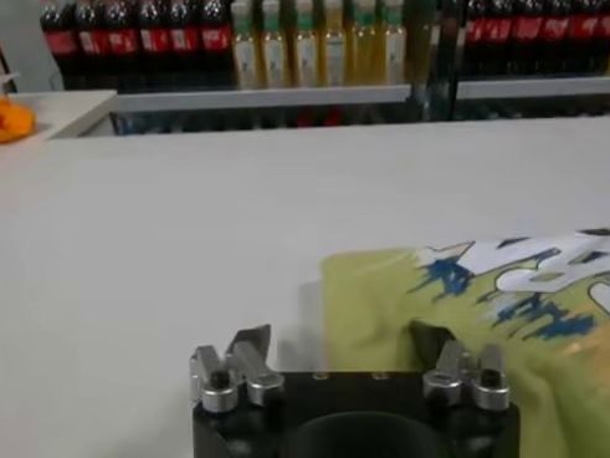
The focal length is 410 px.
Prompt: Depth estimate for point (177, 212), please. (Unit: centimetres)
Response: 37.9 centimetres

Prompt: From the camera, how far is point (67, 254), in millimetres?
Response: 327 millimetres

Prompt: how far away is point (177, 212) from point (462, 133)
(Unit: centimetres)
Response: 36.6 centimetres

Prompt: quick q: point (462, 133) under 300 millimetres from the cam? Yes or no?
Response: no

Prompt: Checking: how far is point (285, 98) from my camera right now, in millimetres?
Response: 1019 millimetres

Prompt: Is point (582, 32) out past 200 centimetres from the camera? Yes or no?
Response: no

